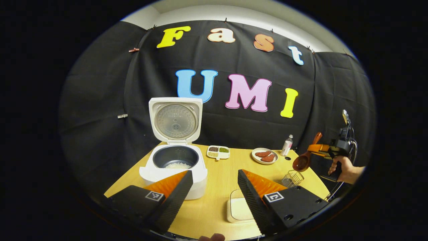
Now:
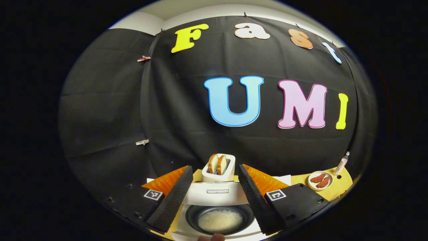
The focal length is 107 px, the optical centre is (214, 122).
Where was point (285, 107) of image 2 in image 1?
[231, 93]
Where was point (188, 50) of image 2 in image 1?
[169, 47]
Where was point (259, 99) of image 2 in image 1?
[212, 86]
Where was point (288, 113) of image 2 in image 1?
[233, 97]
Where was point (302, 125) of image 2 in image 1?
[245, 107]
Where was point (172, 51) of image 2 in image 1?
[157, 46]
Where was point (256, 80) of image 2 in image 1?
[212, 73]
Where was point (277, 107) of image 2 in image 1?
[225, 92]
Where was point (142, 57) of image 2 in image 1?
[133, 48]
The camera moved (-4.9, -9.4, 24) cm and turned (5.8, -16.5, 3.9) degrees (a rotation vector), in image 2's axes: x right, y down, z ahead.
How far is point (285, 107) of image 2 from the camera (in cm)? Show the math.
Match in image 1: (231, 93)
Lens distortion: too large to triangulate
Depth ≈ 47.3 cm
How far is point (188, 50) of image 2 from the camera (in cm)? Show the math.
Match in image 1: (169, 47)
Lens distortion: too large to triangulate
Depth ≈ 53.1 cm
